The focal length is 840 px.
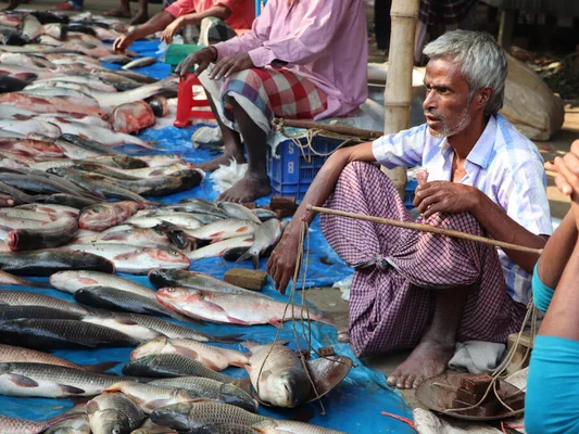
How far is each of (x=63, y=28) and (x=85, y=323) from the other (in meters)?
8.86

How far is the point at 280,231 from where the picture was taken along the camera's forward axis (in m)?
4.82

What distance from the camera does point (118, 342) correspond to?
11.7ft

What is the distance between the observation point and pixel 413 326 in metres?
3.49

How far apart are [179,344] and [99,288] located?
68 cm

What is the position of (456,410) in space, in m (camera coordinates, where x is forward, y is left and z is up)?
(3.01, -0.60, -0.69)

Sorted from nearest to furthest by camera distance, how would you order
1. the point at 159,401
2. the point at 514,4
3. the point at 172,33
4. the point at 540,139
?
the point at 159,401, the point at 172,33, the point at 540,139, the point at 514,4

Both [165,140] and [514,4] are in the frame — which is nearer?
[165,140]

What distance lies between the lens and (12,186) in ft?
17.0

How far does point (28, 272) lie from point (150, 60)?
6.79 metres

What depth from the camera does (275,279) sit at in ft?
11.4

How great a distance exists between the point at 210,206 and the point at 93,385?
89.5 inches

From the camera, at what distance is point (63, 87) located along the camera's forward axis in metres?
7.83

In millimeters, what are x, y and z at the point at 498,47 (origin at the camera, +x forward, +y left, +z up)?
(3350, -828, 675)

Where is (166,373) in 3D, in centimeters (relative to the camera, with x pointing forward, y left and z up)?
(320, 47, -60)

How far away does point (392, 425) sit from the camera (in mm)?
3064

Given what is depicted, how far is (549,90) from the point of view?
26.7 ft

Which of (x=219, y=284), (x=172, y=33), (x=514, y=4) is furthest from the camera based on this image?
(x=514, y=4)

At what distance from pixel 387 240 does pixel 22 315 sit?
5.16 ft

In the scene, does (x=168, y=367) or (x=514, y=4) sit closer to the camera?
(x=168, y=367)

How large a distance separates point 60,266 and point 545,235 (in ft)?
7.87

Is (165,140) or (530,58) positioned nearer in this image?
(165,140)

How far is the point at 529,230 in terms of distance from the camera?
313 cm
